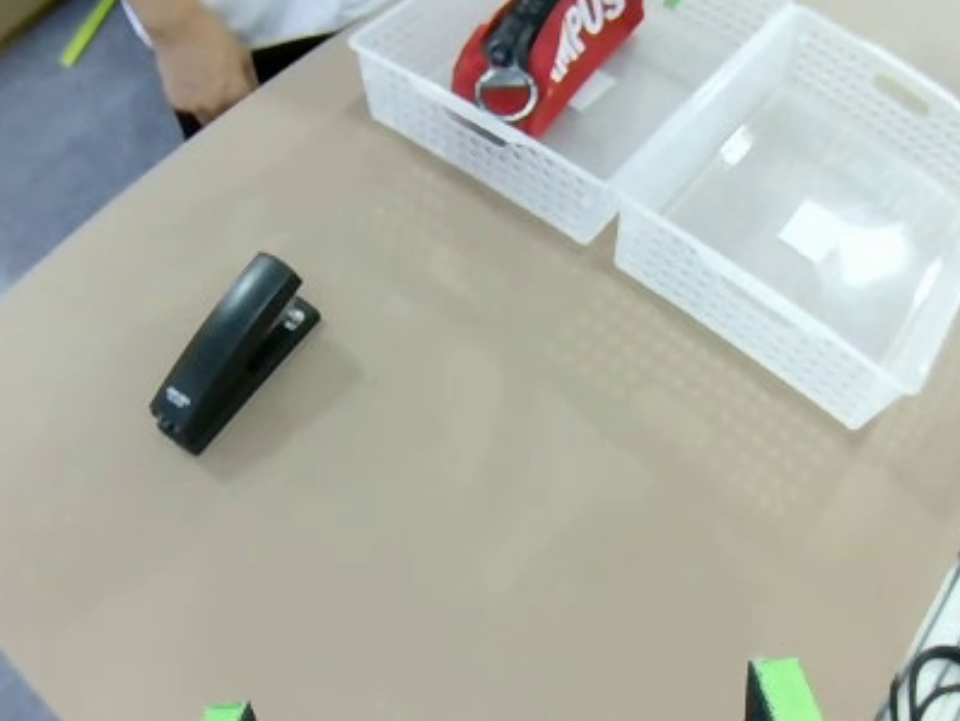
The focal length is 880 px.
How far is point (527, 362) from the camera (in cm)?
53.1
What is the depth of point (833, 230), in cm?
57.6
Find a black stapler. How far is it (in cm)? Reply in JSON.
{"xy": [259, 321], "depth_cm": 48.7}
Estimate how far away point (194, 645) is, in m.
0.46
